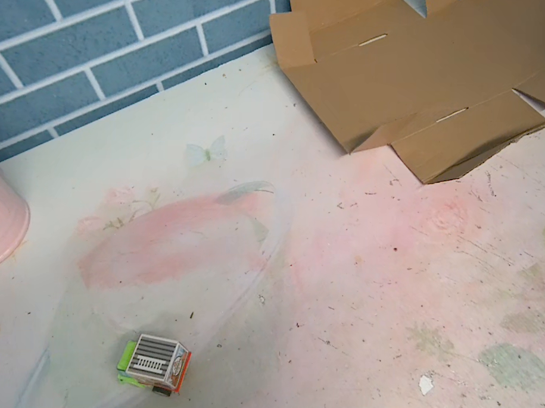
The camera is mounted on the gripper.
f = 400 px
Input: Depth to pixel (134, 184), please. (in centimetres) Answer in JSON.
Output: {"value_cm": 41.6}
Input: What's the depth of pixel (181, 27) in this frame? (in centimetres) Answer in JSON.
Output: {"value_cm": 48.3}
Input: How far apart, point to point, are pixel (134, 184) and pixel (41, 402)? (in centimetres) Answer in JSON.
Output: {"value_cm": 19.8}
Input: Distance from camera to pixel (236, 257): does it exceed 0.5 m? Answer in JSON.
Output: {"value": false}
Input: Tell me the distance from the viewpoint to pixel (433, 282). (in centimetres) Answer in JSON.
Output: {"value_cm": 30.8}
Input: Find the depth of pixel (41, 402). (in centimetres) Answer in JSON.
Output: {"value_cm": 29.5}
